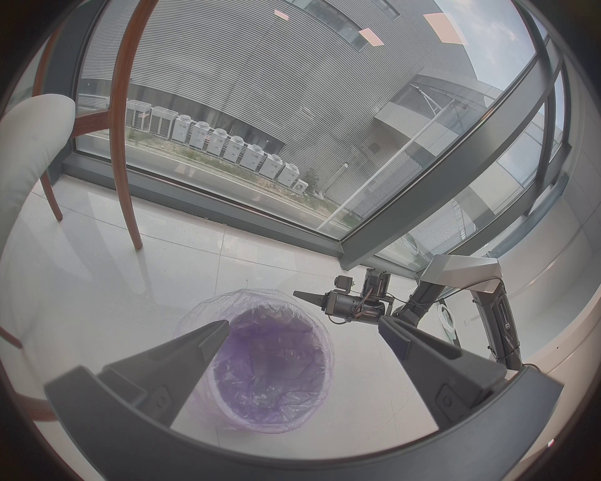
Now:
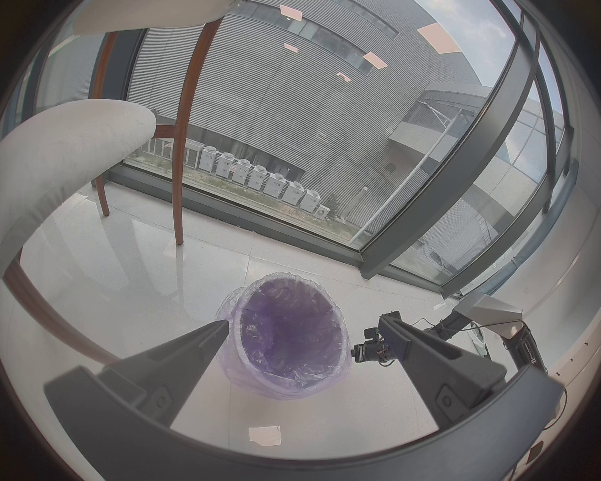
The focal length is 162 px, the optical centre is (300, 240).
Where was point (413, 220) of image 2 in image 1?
[398, 214]
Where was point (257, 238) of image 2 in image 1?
[228, 231]
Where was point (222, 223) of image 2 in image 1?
[187, 216]
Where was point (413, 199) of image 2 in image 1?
[400, 192]
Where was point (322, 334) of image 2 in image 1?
[303, 353]
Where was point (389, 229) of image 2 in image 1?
[372, 220]
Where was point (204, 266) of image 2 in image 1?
[169, 273]
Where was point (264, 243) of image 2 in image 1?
[237, 236]
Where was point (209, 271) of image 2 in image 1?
[176, 278]
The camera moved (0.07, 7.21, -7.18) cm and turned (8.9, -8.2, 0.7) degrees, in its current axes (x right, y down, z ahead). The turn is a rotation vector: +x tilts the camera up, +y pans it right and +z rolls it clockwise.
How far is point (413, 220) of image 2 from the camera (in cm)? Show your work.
Same point in image 1: (398, 214)
Lens distortion: too large to triangulate
Depth ~ 68.7 cm
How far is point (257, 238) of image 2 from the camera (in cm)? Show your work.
Same point in image 1: (228, 231)
Lens distortion: small
Corrected for the turn = (228, 231) rotated by (-8.9, 8.2, -0.7) degrees = (254, 257)
Shift in y = 257 - 238 = 19 px
Pixels from centre = 257 - 240 = 17 px
Depth = (focal length * move down - pixels from centre * move ahead) / shift = (162 * 7.21 - 17 * (-7.18)) / 19 = (1168.02 - (-122.06)) / 19 = 1290.08 / 19 = 67.9 cm
